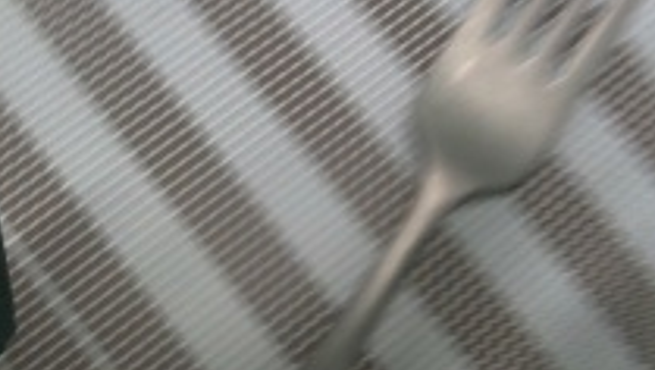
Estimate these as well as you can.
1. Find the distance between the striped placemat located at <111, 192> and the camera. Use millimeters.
roughly 108 mm
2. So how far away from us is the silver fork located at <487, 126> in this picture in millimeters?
roughly 116 mm
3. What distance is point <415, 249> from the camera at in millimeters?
roughly 111 mm
